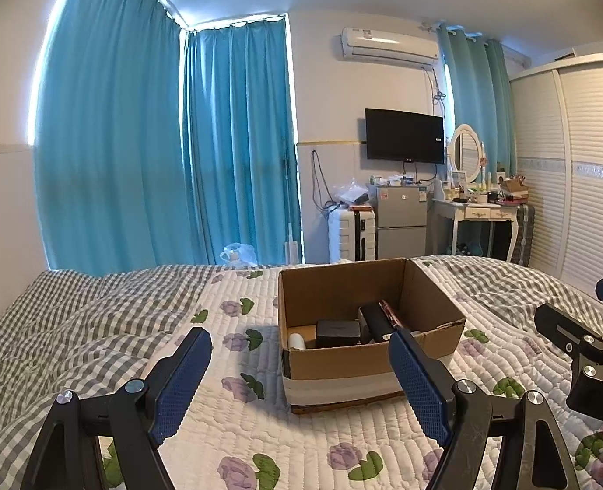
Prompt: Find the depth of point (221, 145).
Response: The distance between the lens and point (221, 145) is 209.9 centimetres.

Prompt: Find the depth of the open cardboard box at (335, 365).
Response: The distance between the lens and the open cardboard box at (335, 365) is 24.6 centimetres.

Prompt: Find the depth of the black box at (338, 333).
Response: The distance between the lens and the black box at (338, 333) is 36.5 centimetres.

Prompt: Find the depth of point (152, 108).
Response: The distance between the lens and point (152, 108) is 140.9 centimetres.

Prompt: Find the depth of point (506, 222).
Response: The distance between the lens and point (506, 222) is 188.8 centimetres.

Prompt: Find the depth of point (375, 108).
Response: The distance between the lens and point (375, 108) is 199.4 centimetres.

